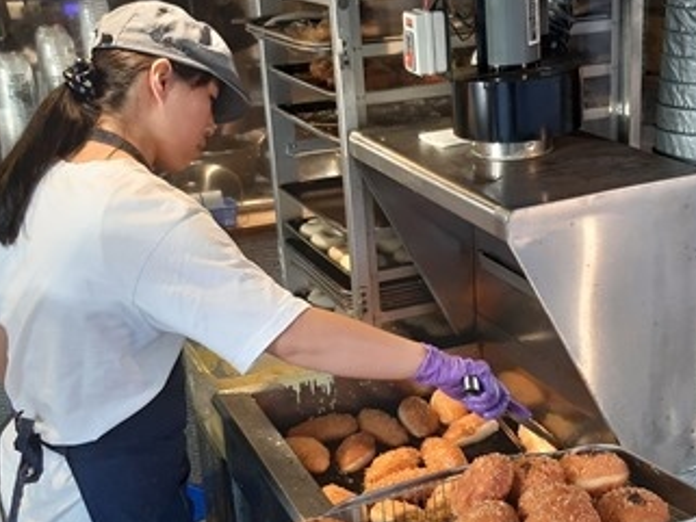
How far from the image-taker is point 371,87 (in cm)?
212

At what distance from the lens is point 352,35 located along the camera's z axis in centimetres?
201

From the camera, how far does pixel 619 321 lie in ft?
5.34

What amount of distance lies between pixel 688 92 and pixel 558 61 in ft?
0.73

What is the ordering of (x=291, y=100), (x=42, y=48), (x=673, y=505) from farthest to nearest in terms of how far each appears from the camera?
(x=42, y=48) → (x=291, y=100) → (x=673, y=505)

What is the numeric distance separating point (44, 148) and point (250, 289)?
0.46 meters

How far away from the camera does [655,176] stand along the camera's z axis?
1.64 m

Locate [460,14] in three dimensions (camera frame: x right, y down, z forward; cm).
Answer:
(21, -46, 201)

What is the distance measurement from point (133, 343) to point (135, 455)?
21 cm

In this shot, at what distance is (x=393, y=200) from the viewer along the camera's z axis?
84.5 inches

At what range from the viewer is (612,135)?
214 centimetres

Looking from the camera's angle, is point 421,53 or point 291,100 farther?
point 291,100

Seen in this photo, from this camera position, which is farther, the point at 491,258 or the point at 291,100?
the point at 291,100

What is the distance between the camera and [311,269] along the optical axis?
257 cm

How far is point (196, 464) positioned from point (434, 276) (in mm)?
1215

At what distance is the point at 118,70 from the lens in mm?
1793

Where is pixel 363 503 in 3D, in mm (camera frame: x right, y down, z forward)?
(23, 360, 1591)

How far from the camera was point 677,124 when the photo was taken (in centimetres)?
177

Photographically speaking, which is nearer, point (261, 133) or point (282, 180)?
point (282, 180)

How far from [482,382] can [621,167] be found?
41 centimetres

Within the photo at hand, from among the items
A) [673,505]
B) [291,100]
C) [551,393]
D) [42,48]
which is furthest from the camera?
[42,48]

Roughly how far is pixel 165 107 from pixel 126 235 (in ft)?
0.95

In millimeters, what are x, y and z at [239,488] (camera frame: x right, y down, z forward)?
(-208, 441, 2100)
